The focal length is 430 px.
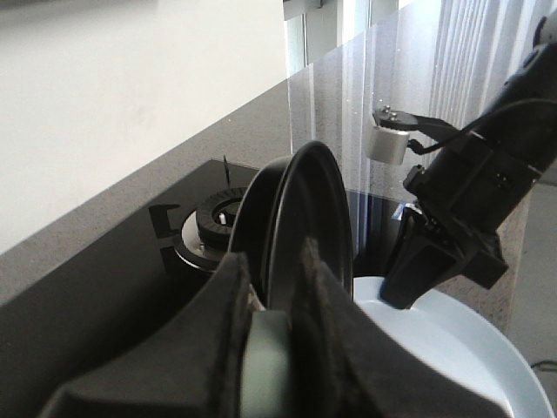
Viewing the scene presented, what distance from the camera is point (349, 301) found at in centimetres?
9.0

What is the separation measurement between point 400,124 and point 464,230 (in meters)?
0.079

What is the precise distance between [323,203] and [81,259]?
1.322 ft

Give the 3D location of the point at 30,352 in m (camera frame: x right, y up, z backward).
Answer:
(-0.244, -0.160, -0.423)

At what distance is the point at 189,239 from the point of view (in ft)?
1.794

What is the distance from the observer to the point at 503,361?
30.4 cm

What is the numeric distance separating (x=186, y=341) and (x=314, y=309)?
31mm

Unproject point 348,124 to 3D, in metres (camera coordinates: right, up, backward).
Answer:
(0.142, 0.134, -0.871)

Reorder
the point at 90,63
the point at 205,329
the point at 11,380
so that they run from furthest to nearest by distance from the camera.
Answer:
1. the point at 90,63
2. the point at 11,380
3. the point at 205,329

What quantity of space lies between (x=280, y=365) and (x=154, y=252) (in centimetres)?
48.9

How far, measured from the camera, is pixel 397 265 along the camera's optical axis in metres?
0.330

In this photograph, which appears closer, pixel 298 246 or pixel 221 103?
pixel 298 246

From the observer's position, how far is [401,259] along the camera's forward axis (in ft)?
1.071

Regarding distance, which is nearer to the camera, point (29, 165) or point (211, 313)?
point (211, 313)

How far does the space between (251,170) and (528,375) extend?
19.84 inches

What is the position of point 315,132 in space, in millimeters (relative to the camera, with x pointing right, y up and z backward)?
(72, 112, -843)

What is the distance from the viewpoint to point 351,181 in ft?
2.225

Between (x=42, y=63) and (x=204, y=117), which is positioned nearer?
(x=42, y=63)

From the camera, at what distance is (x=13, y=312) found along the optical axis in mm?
476

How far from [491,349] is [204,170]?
0.524 metres

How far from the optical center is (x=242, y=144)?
0.819 metres

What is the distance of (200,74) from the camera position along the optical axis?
2.727 ft

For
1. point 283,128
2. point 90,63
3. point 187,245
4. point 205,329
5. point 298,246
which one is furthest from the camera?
point 283,128
